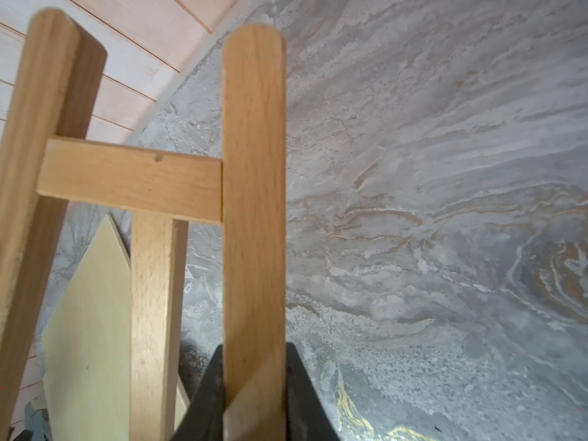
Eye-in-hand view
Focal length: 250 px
(1) Range to point (391, 205)? A rough figure will do.
Solution: 0.19 metres.
(2) What's the spatial distance between point (399, 396) and point (534, 49)? A rough figure will do.
Solution: 0.22 metres.
(3) Looking at this photo, what's the depth of point (1, 93)? A rough figure will do.
Solution: 0.26 metres.
(4) What's the z-distance of point (399, 396) from the camera? A rough figure will do.
Solution: 0.19 metres.
(5) Roughly how far is point (391, 205) from point (519, 24) in the actual scene? A rough figure will do.
Solution: 0.12 metres.
(6) Where along the depth axis is point (534, 49), counting from the camera? A rough figure will do.
Solution: 0.16 metres.
